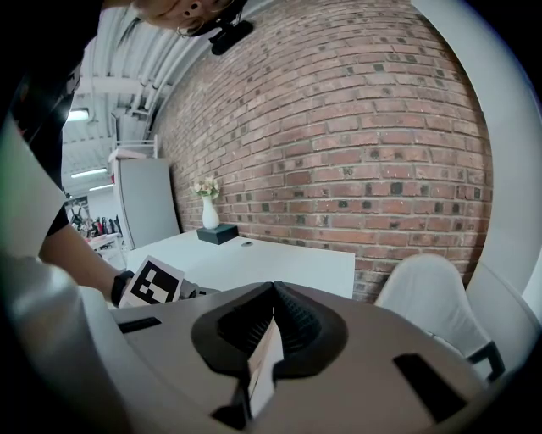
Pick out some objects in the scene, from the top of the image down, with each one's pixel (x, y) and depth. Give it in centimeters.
- flower bouquet: [208, 189]; 69.4 cm
- white vase: [210, 218]; 75.4 cm
- black box: [223, 233]; 70.3 cm

